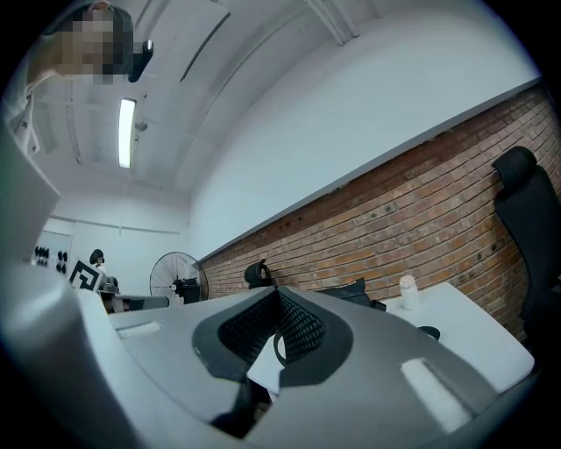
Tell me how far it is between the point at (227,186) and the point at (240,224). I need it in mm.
Around 584 millimetres
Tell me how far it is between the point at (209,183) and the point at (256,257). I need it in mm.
Around 1554 millimetres
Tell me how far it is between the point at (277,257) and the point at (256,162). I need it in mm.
Around 852 millimetres
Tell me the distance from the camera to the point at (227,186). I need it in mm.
Around 1462 millimetres
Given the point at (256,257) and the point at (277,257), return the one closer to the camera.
The point at (277,257)
